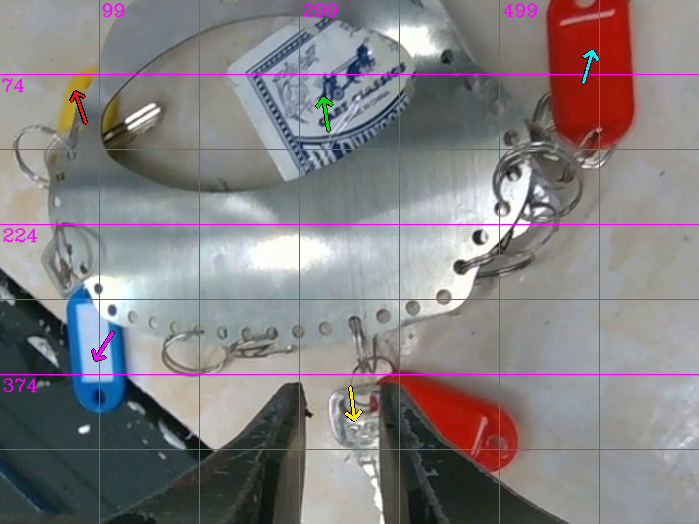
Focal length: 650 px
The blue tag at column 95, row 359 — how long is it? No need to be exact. Around 4 cm
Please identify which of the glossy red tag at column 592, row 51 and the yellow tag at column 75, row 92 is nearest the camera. The glossy red tag
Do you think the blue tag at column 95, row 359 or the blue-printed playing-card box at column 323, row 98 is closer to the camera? The blue-printed playing-card box
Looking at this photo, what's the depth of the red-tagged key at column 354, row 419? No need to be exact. Around 22 cm
